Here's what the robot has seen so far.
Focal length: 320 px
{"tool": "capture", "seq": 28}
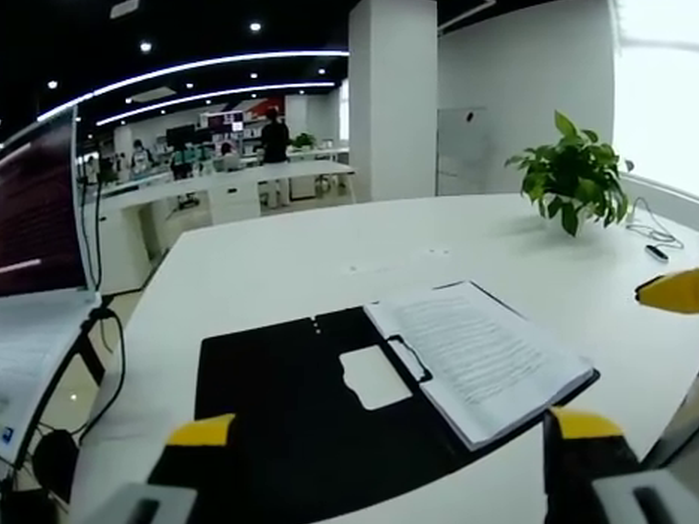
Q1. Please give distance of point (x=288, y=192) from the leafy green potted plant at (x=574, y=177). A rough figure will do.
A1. 4.5 m

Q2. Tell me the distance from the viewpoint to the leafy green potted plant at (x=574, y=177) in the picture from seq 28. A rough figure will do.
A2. 0.7 m

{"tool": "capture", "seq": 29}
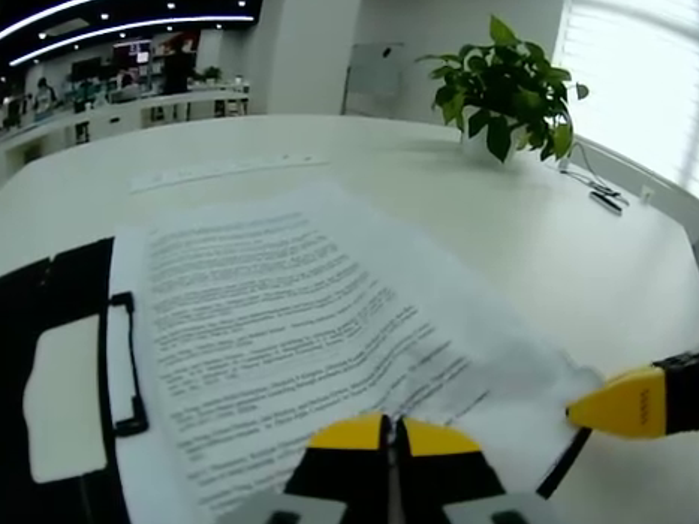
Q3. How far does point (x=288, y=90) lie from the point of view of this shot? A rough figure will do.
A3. 2.4 m

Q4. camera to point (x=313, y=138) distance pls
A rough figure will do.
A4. 0.6 m

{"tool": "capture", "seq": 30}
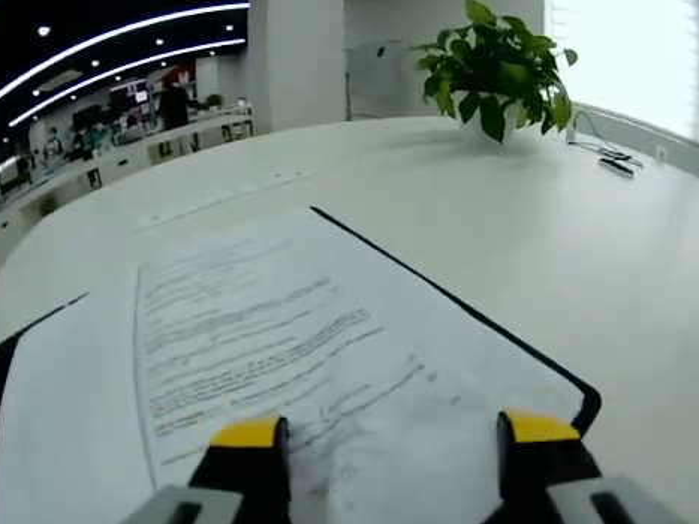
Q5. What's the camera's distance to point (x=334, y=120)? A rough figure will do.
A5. 2.8 m

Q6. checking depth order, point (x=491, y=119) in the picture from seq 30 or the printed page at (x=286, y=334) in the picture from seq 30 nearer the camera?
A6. the printed page at (x=286, y=334) in the picture from seq 30

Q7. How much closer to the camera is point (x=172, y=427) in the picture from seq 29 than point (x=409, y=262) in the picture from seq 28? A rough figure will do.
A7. 0.6 m

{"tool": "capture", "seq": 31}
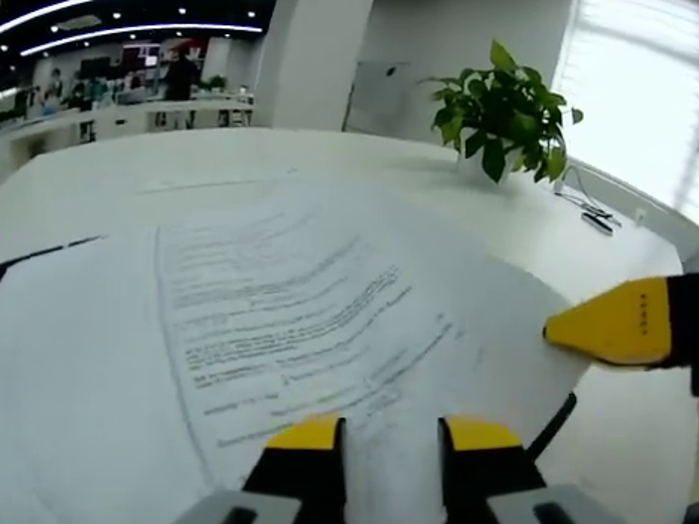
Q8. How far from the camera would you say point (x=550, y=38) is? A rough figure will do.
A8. 1.6 m

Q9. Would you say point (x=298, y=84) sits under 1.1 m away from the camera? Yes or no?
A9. no

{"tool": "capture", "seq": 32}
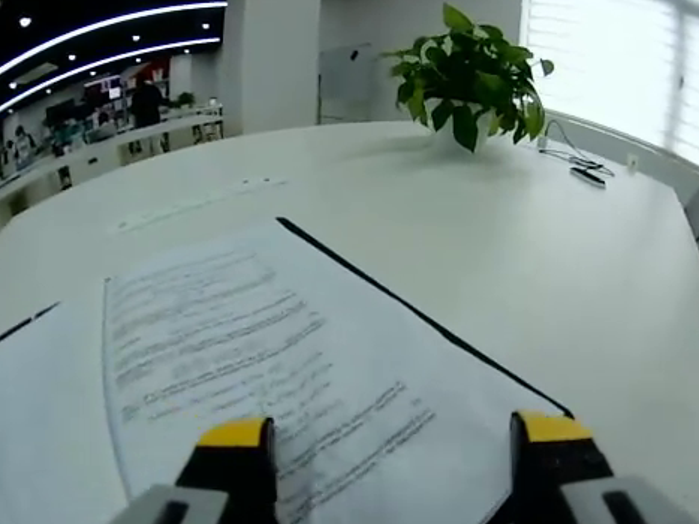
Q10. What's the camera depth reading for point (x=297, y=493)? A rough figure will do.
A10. 0.1 m

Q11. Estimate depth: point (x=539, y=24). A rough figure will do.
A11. 1.5 m

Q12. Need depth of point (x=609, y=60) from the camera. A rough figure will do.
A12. 1.2 m

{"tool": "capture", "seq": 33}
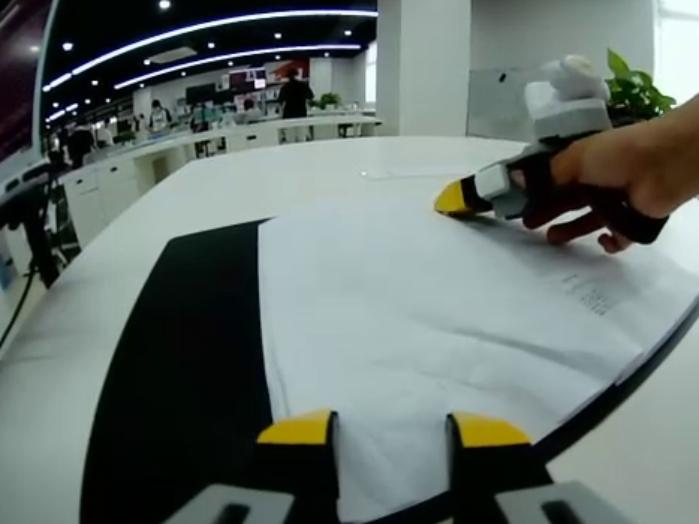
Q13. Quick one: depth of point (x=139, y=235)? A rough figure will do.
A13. 0.3 m

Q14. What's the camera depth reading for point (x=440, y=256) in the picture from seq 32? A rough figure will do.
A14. 0.3 m

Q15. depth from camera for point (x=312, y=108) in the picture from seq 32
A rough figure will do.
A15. 2.7 m

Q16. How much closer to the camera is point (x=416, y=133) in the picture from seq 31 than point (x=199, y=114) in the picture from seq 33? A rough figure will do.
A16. 1.9 m

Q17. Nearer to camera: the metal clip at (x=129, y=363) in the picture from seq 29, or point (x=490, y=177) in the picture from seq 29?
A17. the metal clip at (x=129, y=363) in the picture from seq 29

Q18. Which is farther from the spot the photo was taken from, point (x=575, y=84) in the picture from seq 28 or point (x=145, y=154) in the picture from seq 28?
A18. point (x=145, y=154) in the picture from seq 28

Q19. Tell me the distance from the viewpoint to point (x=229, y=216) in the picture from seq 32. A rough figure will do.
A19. 0.4 m

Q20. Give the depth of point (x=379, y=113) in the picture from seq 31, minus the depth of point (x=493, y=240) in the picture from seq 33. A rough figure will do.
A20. 2.9 m

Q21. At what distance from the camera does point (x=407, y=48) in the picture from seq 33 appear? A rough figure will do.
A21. 2.3 m

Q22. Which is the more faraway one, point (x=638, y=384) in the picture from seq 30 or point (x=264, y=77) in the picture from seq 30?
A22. point (x=264, y=77) in the picture from seq 30

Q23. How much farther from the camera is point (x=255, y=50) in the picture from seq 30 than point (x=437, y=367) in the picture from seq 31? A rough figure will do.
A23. 2.2 m

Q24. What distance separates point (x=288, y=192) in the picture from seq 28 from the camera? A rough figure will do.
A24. 4.9 m

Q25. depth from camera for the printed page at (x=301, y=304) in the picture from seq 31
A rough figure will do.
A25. 0.2 m

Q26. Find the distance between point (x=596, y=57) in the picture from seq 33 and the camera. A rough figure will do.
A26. 1.6 m

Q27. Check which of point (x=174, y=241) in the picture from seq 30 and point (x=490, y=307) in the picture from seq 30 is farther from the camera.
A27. point (x=174, y=241) in the picture from seq 30

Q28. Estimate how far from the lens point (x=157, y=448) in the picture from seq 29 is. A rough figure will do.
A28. 0.1 m

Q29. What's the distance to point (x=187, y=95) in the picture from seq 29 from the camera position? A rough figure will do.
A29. 2.2 m

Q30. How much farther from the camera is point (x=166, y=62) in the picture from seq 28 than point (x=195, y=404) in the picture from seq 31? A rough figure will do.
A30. 3.5 m

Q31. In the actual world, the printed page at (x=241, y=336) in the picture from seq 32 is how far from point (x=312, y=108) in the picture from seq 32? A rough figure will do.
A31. 3.0 m

